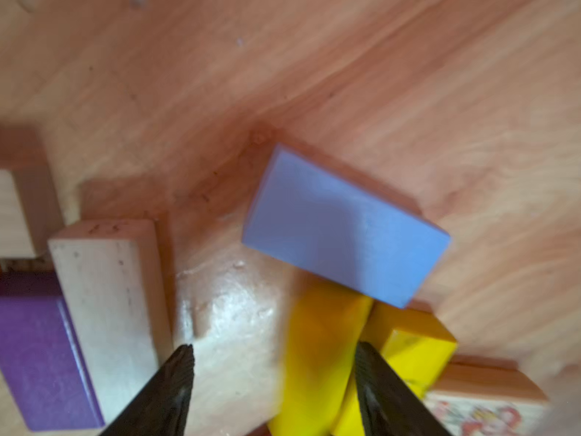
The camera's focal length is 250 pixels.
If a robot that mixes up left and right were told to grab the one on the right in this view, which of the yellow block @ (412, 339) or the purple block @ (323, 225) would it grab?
The purple block.
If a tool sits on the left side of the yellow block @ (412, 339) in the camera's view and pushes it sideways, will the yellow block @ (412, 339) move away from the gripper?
Yes.
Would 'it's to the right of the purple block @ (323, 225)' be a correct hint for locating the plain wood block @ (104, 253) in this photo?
No.
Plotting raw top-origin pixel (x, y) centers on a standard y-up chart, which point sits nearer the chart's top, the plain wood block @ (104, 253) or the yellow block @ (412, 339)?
The yellow block.
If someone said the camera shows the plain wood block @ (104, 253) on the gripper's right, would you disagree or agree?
Disagree.
